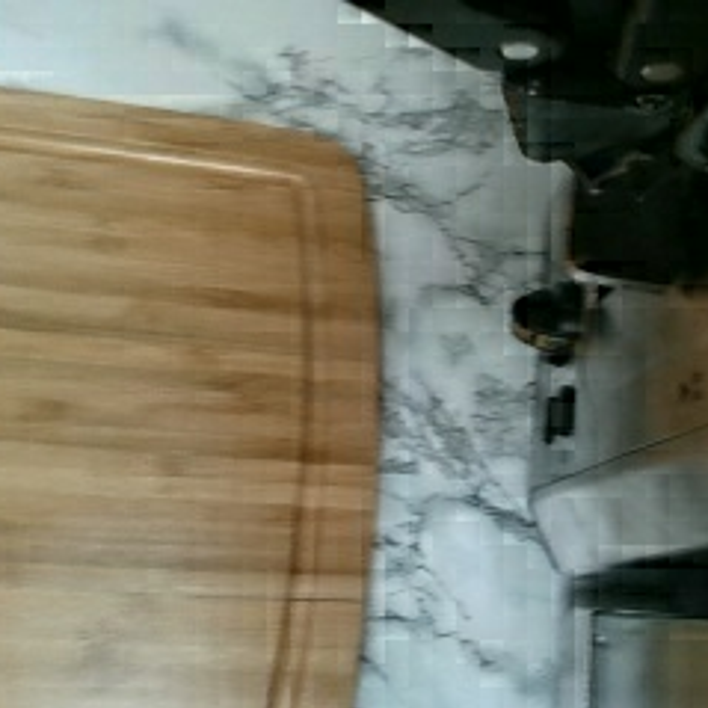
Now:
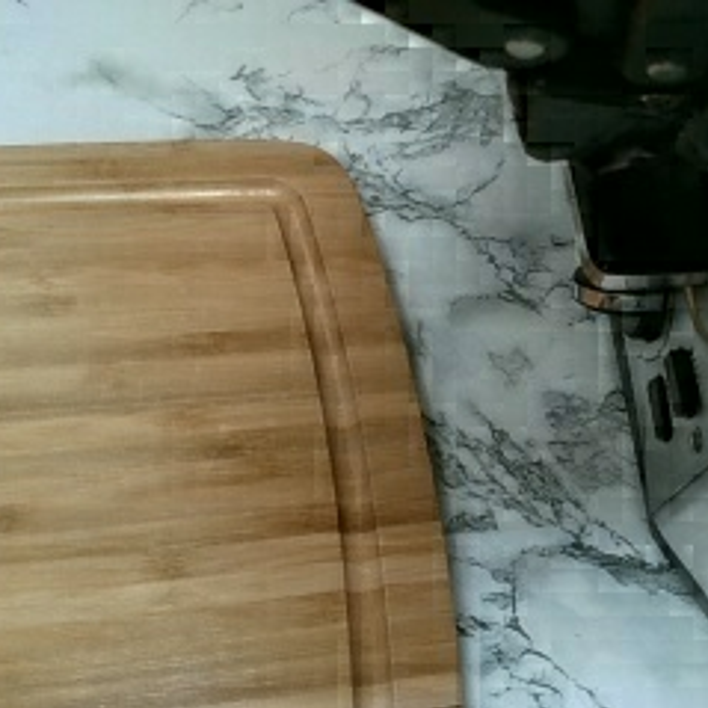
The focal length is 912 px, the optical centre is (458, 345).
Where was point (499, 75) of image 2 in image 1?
[503, 92]
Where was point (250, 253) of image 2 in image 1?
[268, 227]
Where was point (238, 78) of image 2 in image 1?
[285, 56]
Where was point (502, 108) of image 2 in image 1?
[500, 121]
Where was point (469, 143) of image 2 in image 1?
[466, 150]
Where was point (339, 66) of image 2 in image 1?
[371, 60]
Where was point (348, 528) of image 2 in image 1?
[306, 460]
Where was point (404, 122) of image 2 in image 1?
[415, 122]
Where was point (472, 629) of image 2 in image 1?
[383, 545]
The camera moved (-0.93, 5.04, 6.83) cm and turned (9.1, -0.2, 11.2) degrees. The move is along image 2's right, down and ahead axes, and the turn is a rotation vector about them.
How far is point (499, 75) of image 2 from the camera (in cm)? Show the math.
Same point in image 1: (503, 92)
Lens distortion: small
With the camera's turn undone = (503, 92) rotated by (-9.1, 0.2, -11.2) degrees = (470, 238)
Parallax in y = 238 − 75 = 163 px
Pixels from centre = 238 − 345 = -107 px
Depth = (focal length × move down − pixels from centre × move ahead) / parallax = (912 × 5.04 − (-107) × 6.83) / 163 = (4596.48 − (-730.81)) / 163 = 5327.29 / 163 = 32.7 cm
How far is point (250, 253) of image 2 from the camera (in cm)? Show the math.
Same point in image 1: (268, 227)
Lens distortion: small
With the camera's turn undone = (268, 227) rotated by (-9.1, 0.2, -11.2) degrees = (267, 410)
Parallax in y = 410 − 253 = 157 px
Pixels from centre = 410 − 345 = 65 px
Depth = (focal length × move down − pixels from centre × move ahead) / parallax = (912 × 5.04 − 65 × 6.83) / 157 = (4596.48 − 443.95) / 157 = 4152.53 / 157 = 26.4 cm
